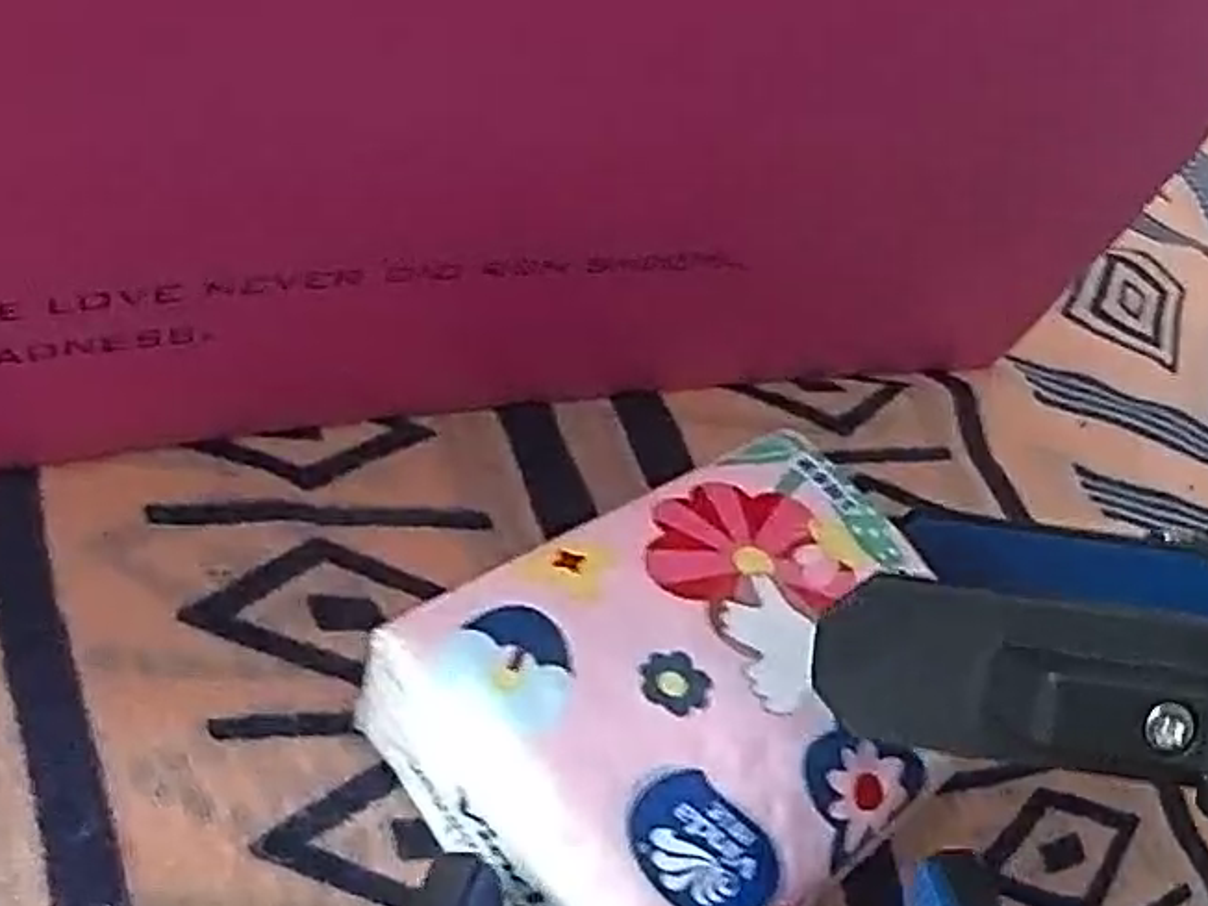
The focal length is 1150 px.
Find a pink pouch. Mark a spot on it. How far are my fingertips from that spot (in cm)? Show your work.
Where the fingertips would meet: pixel (716, 892), depth ≈ 13.1 cm
Pink pouch: pixel (608, 719), depth ≈ 12.1 cm
Forward = object depth − fingertip depth = 12.1 − 13.1 = -1.0 cm
Right of the fingertips ≈ -1.1 cm
Down from the fingertips ≈ -2.1 cm
Distance = √(forward² + right² + down²) = √((-1.0)² + (-1.1)² + (-2.1)²) = 2.6 cm
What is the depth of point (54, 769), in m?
0.115
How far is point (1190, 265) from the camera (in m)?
0.332
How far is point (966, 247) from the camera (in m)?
0.194
